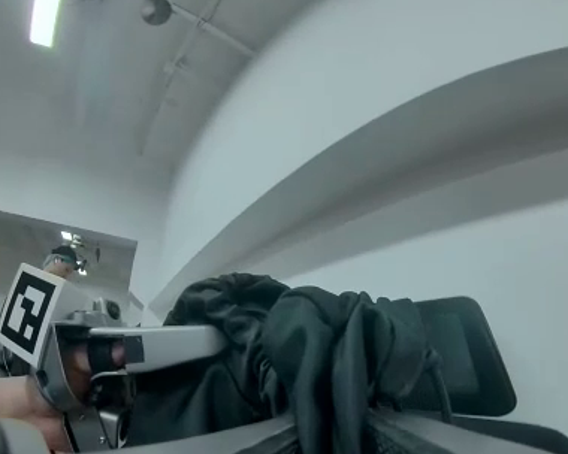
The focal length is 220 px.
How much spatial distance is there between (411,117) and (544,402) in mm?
467

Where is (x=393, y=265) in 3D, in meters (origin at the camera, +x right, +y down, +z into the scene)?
(0.201, 0.065, 0.379)

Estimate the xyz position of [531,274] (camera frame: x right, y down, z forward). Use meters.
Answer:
(0.334, 0.043, 0.189)

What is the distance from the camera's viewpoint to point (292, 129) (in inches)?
21.46

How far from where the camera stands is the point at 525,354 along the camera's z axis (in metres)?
0.152

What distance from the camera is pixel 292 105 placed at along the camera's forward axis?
598 mm

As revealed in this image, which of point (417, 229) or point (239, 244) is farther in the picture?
point (239, 244)

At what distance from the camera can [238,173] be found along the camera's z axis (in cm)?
72.8

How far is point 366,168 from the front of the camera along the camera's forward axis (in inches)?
17.27

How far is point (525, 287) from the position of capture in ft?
0.621

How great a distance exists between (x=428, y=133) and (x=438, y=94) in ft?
0.251

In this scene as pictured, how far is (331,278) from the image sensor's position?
1.617 ft

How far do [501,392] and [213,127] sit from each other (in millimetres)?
1627

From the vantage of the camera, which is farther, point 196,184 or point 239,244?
point 196,184

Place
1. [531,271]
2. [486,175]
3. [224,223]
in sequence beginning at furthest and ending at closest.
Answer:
1. [224,223]
2. [486,175]
3. [531,271]

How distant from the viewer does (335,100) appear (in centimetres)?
44.5

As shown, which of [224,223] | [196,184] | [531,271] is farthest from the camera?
[196,184]

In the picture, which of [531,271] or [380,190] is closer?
[531,271]

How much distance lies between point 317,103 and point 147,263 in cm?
216.3

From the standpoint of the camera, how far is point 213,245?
0.815 m

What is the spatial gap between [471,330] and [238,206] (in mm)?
596

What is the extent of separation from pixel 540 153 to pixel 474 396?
1.323 ft

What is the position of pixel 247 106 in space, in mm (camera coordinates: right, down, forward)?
(-163, -491, 947)
